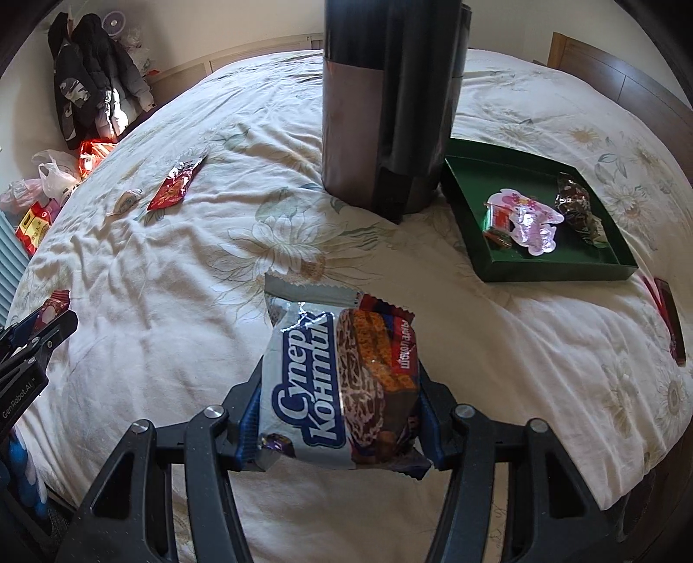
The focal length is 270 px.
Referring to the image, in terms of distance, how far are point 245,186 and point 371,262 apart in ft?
0.61

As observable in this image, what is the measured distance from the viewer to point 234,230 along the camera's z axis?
0.802 feet

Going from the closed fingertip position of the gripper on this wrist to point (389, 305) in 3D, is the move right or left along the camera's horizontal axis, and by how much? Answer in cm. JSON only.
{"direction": "right", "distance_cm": 2.0}

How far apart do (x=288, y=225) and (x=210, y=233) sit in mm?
81

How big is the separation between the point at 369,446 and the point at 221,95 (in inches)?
33.39

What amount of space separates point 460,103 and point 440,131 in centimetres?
52.0

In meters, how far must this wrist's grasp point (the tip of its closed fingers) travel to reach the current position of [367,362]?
0.04

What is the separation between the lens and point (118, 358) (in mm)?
167

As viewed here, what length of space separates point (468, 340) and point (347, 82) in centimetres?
22.5

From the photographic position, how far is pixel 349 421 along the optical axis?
0.253 ft

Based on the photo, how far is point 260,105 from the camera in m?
0.46

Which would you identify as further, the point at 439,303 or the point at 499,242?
the point at 499,242

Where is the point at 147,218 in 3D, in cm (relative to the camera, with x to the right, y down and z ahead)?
(-25.4, -9.5, 27.6)

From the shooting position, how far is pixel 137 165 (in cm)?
37.2

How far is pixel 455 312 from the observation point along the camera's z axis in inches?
7.28

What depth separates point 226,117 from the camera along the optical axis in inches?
17.18

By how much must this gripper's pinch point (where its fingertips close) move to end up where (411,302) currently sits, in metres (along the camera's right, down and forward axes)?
(0.054, -0.027, 0.069)

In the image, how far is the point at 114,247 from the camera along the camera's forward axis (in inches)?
9.97

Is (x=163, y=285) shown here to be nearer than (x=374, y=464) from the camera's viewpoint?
No

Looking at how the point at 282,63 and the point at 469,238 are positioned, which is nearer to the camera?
the point at 469,238

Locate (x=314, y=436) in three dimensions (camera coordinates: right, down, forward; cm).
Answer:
(-0.8, 4.5, 7.4)

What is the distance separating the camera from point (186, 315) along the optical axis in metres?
0.20

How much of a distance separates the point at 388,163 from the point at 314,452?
18.5cm

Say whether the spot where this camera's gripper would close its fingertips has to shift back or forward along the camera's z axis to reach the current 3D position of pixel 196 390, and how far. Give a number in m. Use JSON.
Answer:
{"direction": "forward", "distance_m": 0.021}

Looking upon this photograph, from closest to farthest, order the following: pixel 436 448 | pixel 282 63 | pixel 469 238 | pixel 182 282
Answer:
1. pixel 436 448
2. pixel 182 282
3. pixel 469 238
4. pixel 282 63

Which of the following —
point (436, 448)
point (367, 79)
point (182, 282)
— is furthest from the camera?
point (182, 282)

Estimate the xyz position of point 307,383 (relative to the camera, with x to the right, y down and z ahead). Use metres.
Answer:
(-0.010, 0.031, 0.084)
